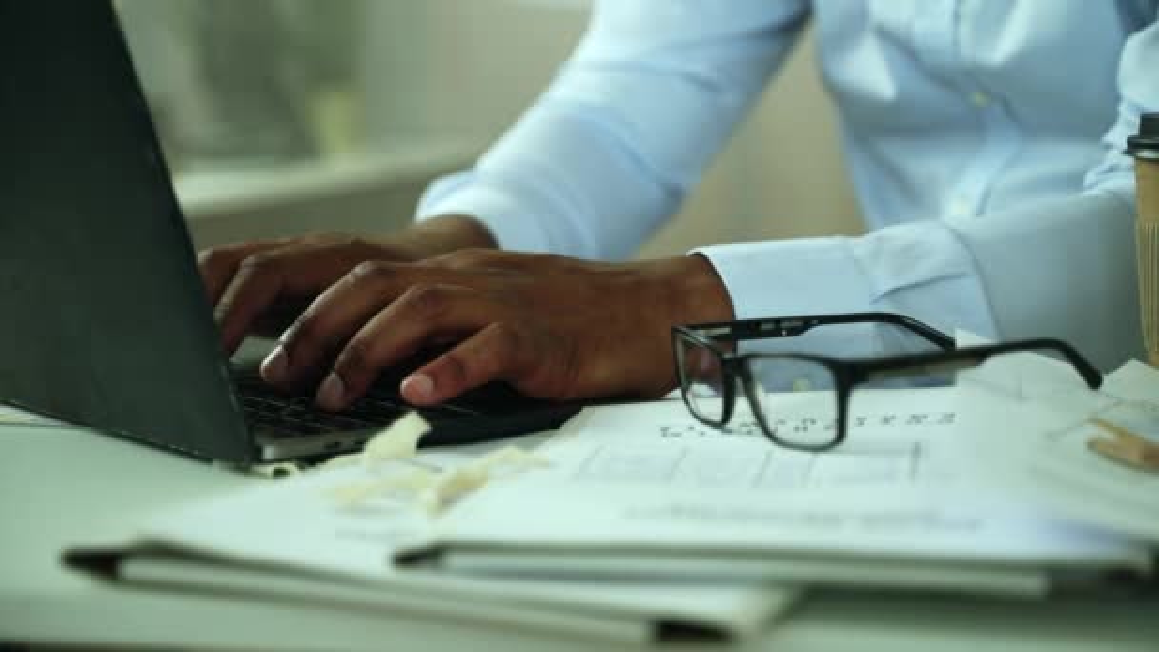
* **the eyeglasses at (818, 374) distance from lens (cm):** 70.7
